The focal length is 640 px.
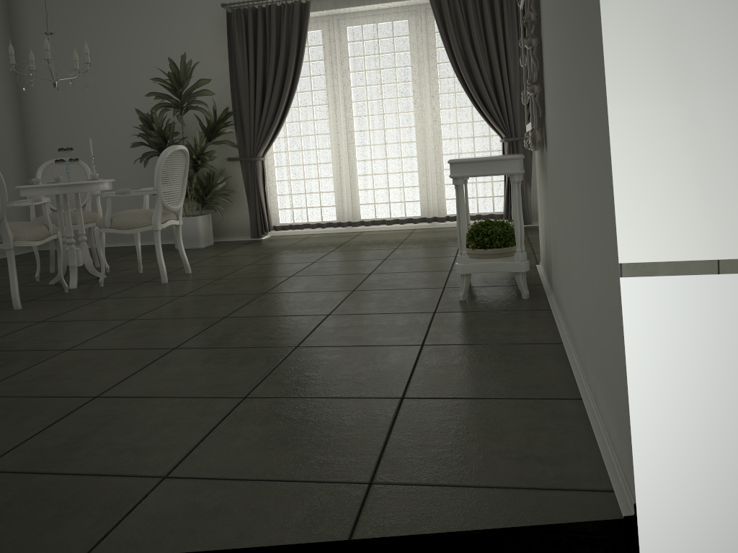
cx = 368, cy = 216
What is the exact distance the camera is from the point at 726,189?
4202mm

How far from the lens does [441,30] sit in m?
6.56

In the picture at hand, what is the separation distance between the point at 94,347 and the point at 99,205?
285 centimetres

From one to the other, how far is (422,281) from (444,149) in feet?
9.66

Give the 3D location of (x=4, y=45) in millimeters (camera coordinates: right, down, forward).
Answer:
(-4400, -2072, 7684)

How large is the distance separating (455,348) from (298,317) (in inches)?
42.5

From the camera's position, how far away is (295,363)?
8.84ft

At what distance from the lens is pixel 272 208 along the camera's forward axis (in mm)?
7349

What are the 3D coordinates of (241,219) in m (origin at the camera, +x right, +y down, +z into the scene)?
(-1.49, 0.04, 7.45)

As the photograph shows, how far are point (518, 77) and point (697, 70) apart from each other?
2.41 metres

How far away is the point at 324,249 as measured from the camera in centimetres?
616

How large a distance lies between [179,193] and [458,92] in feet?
10.3

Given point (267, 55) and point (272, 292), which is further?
point (267, 55)

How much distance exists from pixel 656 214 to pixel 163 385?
3.35 m

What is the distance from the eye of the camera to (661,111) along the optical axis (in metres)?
4.23

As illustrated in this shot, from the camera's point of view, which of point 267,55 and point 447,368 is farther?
point 267,55

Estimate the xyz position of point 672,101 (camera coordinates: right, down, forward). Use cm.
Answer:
(201, -76, 421)

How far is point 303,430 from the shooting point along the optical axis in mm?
2013

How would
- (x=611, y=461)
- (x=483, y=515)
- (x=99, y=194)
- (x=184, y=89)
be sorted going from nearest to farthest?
(x=483, y=515), (x=611, y=461), (x=99, y=194), (x=184, y=89)

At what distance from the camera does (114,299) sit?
442 centimetres

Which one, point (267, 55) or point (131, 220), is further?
point (267, 55)

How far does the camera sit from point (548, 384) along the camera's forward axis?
225 cm

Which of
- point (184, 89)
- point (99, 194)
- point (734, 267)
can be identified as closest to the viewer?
point (734, 267)
